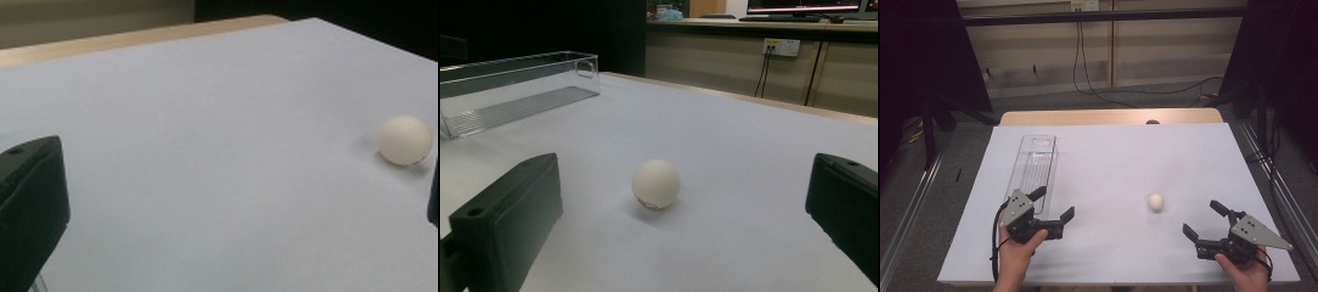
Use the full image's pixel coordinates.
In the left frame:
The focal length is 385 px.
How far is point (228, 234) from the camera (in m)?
0.230
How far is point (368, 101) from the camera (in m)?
0.406
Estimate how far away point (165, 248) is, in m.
0.216
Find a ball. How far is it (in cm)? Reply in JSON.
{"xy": [403, 140], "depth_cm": 28.8}
